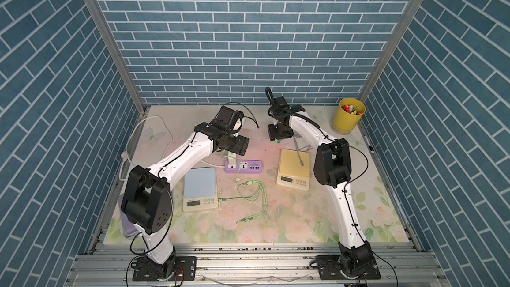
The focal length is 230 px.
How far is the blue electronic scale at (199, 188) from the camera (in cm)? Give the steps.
Physical size ≈ 13.0 cm
Edges: (183, 188), (215, 188)
Size in pixels = 215 − 183 = 32 px
Depth = focal length × physical size ÷ size in pixels = 230 × 13.0 ÷ 32 = 93.4 cm
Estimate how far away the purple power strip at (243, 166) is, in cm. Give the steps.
Physical size ≈ 16.5 cm
Edges: (224, 166), (262, 166)
Size in pixels = 262 − 224 = 38 px
Depth = focal length × physical size ÷ size in pixels = 230 × 16.5 ÷ 38 = 99.9 cm
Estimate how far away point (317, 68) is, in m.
1.083
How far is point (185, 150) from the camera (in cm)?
55.2
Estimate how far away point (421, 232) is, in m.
0.835
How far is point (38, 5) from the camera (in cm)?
62.5
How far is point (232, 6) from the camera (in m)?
0.863
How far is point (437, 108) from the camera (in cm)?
76.5
